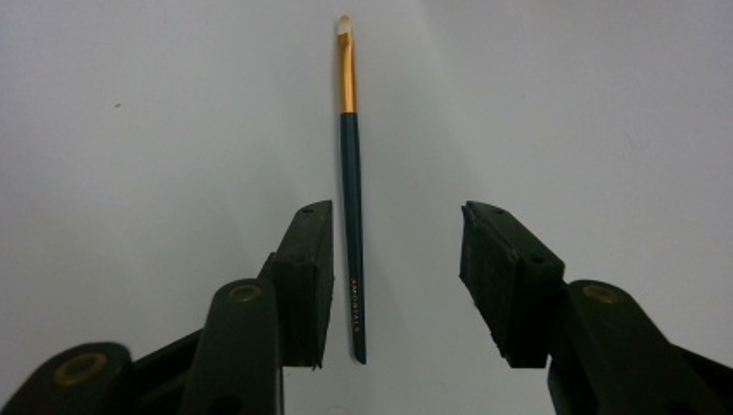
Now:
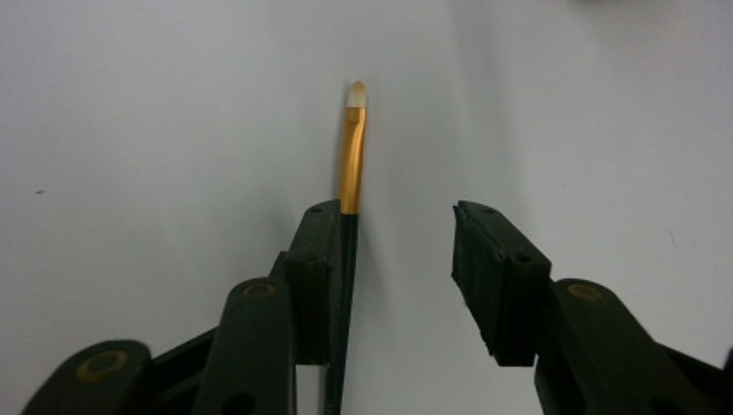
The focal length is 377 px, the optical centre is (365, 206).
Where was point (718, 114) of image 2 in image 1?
[639, 34]
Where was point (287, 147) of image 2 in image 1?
[295, 67]
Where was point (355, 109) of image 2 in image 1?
[343, 35]
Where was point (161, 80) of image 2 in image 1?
[200, 21]
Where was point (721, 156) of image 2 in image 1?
[652, 67]
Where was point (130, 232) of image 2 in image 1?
[182, 133]
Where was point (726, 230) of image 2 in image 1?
[675, 130]
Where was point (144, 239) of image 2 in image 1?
[193, 139]
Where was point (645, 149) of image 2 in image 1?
[584, 63]
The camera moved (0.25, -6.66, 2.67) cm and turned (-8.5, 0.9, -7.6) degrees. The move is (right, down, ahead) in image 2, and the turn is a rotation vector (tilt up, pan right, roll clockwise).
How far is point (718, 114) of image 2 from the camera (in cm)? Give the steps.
In image 1: (639, 34)
Lens distortion: small
Without the rotation = (639, 34) rotated by (8.5, -0.9, 7.6) degrees = (676, 5)
Parallax in y = 5 − 114 = -109 px
Pixels from centre = 5 − 206 = -201 px
Depth = (focal length × move down − pixels from centre × move ahead) ÷ parallax = (377 × (-6.66) − (-201) × 2.67) ÷ (-109) = (-2510.82 − (-536.67)) ÷ (-109) = -1974.15 ÷ (-109) = 18.1 cm
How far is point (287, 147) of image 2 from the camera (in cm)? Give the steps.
In image 1: (295, 67)
Lens distortion: small
Without the rotation = (295, 67) rotated by (8.5, -0.9, 7.6) degrees = (308, -10)
Parallax in y = -10 − 147 = -157 px
Pixels from centre = -10 − 206 = -216 px
Depth = (focal length × move down − pixels from centre × move ahead) ÷ parallax = (377 × (-6.66) − (-216) × 2.67) ÷ (-157) = (-2510.82 − (-576.72)) ÷ (-157) = -1934.1 ÷ (-157) = 12.3 cm
